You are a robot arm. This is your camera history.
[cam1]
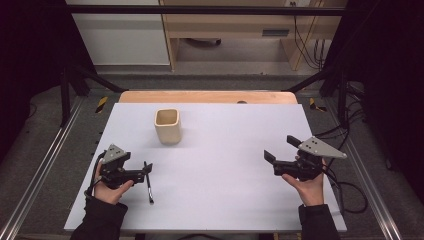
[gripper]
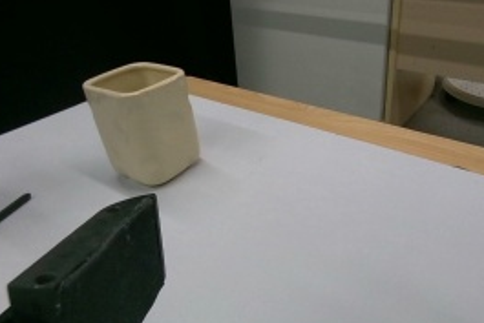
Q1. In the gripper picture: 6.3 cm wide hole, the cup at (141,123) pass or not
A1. no

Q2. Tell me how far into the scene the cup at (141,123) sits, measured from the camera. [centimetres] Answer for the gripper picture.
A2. 37.5 cm

